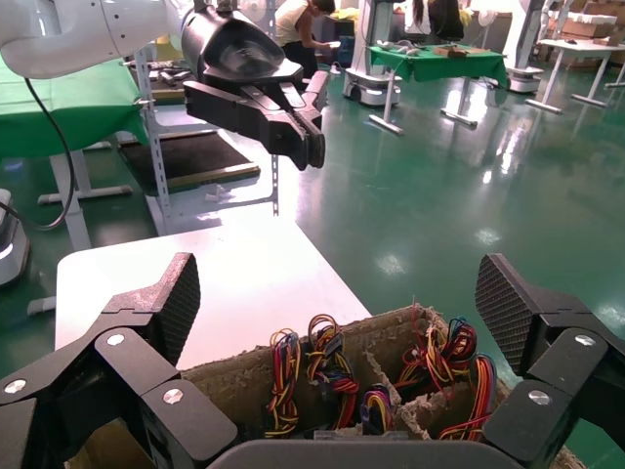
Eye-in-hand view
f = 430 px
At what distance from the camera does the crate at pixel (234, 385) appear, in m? Depth: 0.41 m.
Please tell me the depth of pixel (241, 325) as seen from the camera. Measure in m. Around 0.82 m.
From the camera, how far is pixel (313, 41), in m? The depth is 4.31 m.
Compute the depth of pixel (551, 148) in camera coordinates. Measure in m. The camera is 3.69 m from pixel (551, 148).
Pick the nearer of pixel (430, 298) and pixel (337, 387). Pixel (337, 387) sits closer.
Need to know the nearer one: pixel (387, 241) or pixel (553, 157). Looks like pixel (387, 241).
